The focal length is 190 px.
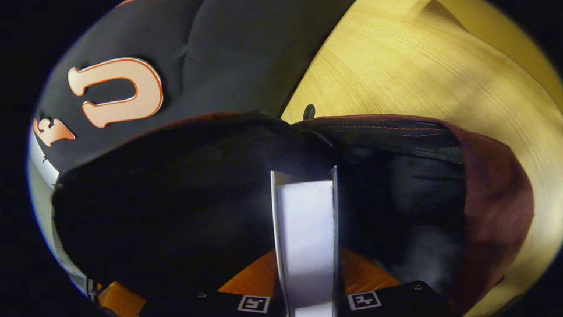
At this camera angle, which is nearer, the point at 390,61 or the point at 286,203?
the point at 286,203

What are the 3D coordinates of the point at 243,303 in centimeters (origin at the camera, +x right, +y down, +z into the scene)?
(-2.0, 7.4, 5.9)

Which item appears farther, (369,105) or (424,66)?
(369,105)

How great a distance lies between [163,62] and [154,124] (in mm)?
250

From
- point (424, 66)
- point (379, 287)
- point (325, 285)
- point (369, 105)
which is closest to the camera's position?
point (379, 287)

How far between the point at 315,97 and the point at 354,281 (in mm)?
394

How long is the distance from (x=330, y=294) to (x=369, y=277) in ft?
0.099

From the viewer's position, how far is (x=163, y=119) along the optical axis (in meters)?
0.473

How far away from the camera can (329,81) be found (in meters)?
0.344

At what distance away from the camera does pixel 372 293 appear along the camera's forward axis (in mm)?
59

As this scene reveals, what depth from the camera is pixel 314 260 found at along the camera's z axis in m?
0.093

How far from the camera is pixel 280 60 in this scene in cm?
39.3

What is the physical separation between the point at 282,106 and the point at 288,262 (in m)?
0.523

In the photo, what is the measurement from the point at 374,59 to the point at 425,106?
0.130 m

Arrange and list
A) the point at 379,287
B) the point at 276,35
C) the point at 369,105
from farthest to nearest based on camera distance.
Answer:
the point at 276,35
the point at 369,105
the point at 379,287

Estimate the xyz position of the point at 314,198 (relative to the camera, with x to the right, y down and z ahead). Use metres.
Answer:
(0.018, 0.025, 0.100)

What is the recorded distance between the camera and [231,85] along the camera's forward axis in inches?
17.03

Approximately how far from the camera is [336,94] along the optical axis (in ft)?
1.048

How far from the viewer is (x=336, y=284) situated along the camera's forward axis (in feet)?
0.268

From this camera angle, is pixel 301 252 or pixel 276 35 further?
pixel 276 35

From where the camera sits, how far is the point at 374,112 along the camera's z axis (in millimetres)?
236

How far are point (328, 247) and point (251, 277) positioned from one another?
53 millimetres

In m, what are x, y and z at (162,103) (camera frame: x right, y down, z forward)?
(-0.332, -0.175, 0.421)
